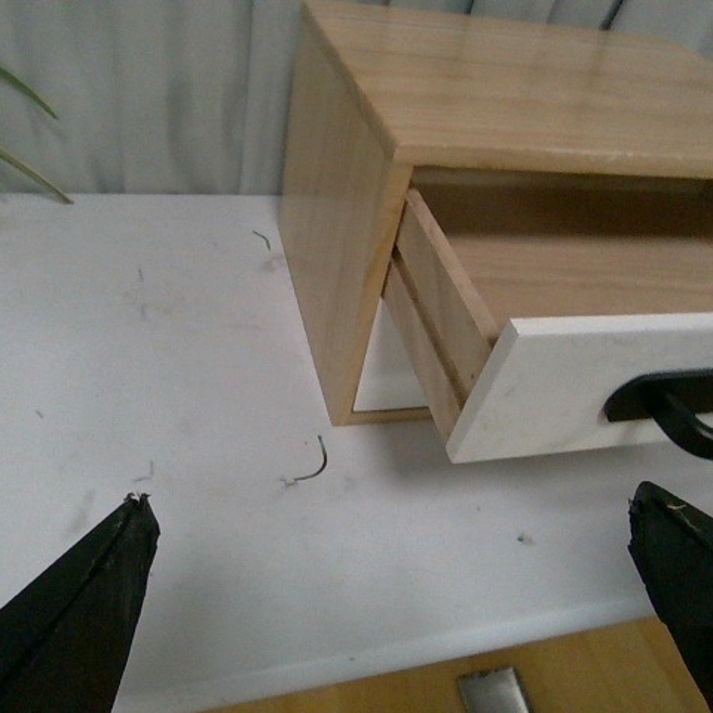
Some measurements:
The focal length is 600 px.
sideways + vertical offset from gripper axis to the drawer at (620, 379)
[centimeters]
right 11.0 cm, down 5.3 cm
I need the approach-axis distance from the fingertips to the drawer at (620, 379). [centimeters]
12.3 cm
